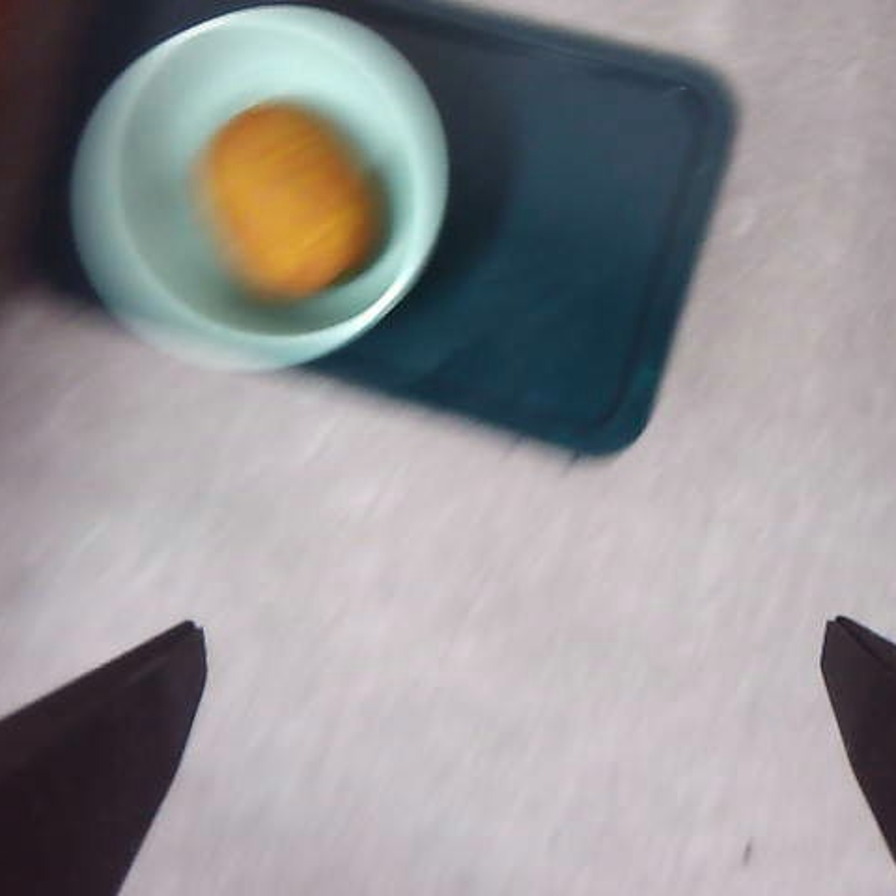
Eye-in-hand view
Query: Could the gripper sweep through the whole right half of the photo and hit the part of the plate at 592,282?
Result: yes
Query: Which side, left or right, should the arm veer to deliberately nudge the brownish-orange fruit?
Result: left
